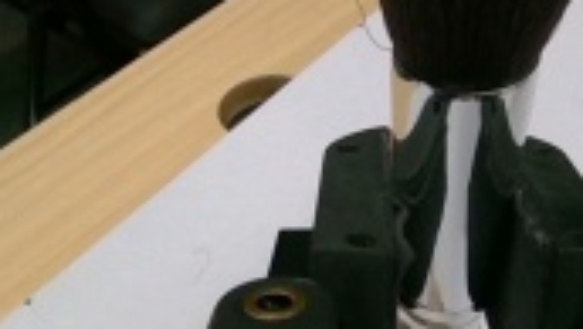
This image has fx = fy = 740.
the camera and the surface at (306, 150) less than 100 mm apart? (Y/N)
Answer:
N
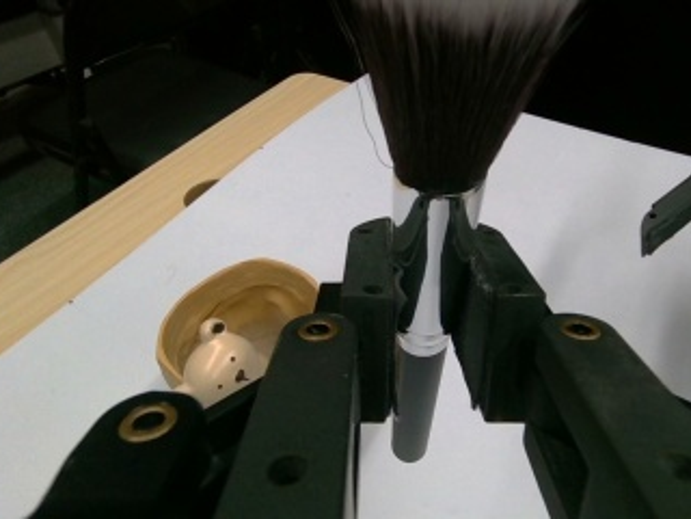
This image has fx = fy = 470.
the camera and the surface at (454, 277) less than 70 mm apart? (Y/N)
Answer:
N
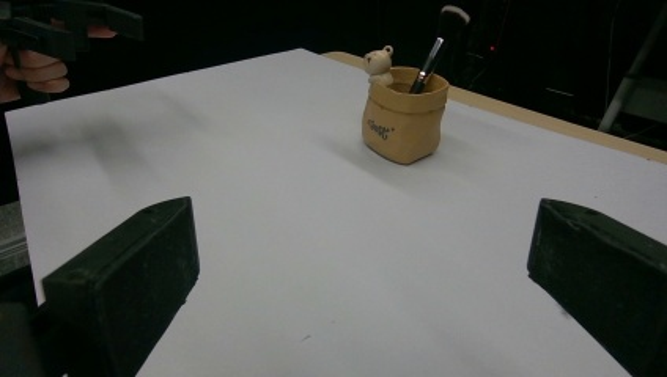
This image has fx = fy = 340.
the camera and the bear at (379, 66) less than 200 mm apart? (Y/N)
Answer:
N
